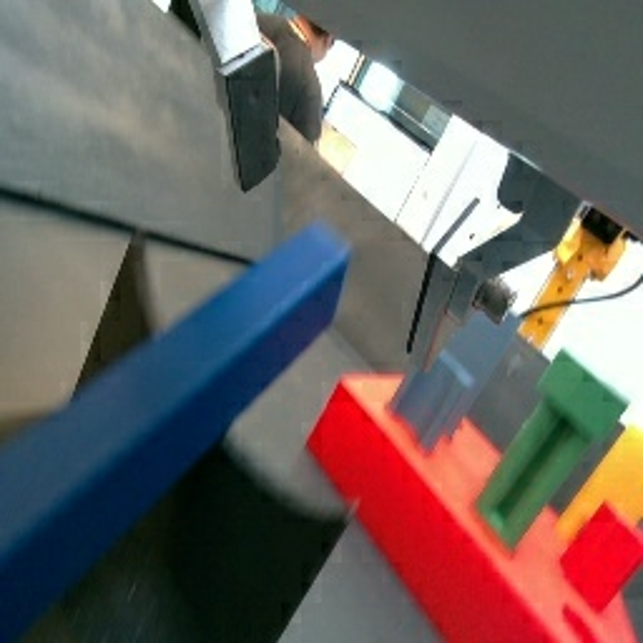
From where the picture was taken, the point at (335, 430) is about 286 millimeters away.
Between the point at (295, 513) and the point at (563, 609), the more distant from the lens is the point at (563, 609).
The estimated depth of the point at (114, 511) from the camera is 106 millimeters.
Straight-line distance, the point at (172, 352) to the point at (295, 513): 55 millimeters.
